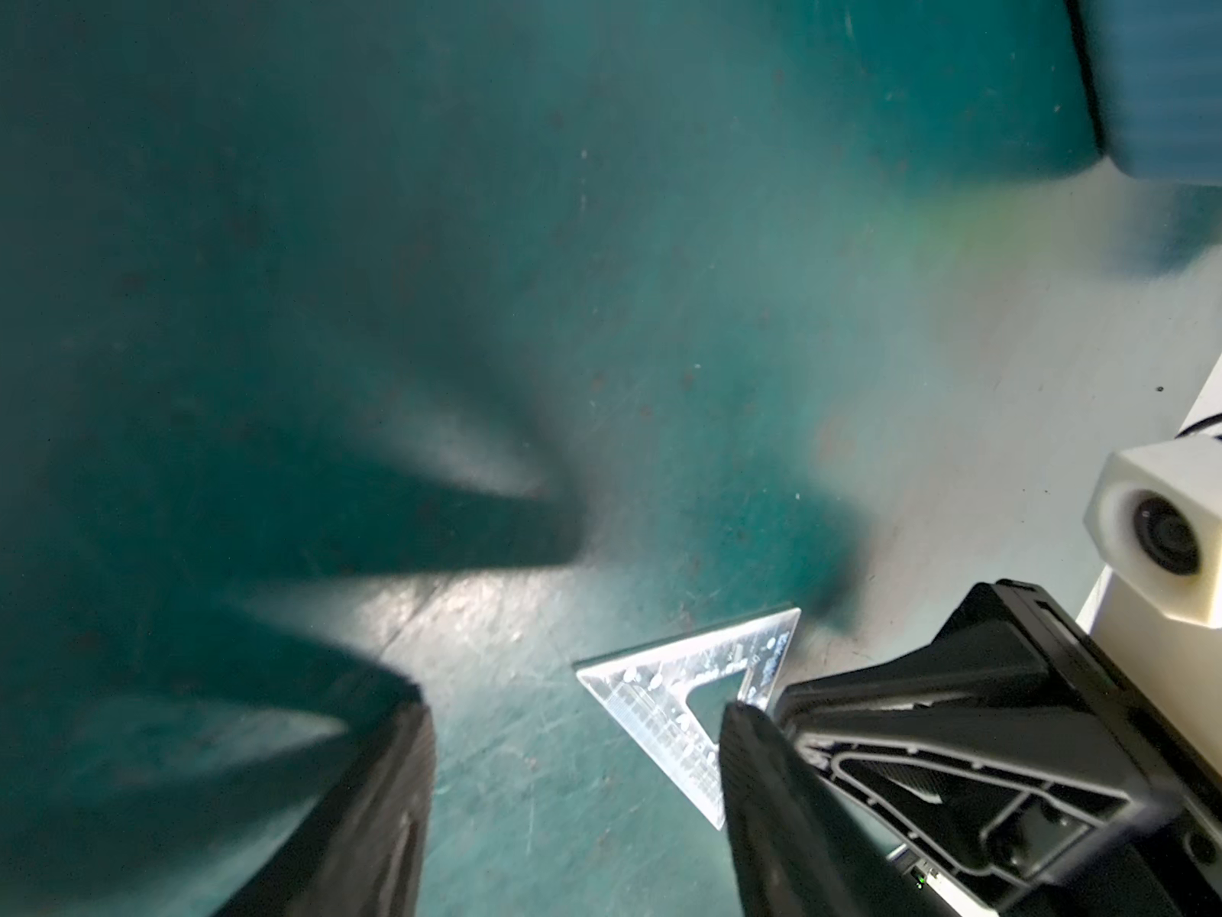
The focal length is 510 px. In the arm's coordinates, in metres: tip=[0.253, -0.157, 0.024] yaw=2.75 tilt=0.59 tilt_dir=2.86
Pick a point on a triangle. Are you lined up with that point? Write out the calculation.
Triangle: at (640, 682)
Spot straight below the gripper: (536, 673)
Error right in the image ~ 0.029 m
Error up in the image ~ -0.020 m
Image right, in the arm's axes = (cos(yaw), sin(yaw)) = (cos(2.75), sin(2.75)) = (-0.924, 0.382)
Image up, in the arm's axes = (-sin(yaw), cos(yaw)) = (-0.382, -0.924)
Move = error right * image right + error up * image up = 0.029 * (-0.924, 0.382) + (-0.020) * (-0.382, -0.924) = (-0.019, 0.030) m
Target = tip + move = (0.253, -0.157) + (-0.019, 0.030) = (0.234, -0.127) m
Length of the move = sqrt((-0.019)**2 + 0.030**2) = 0.036 m
Lined up (within 0.02 m)? 0.036 >= 0.02, so no
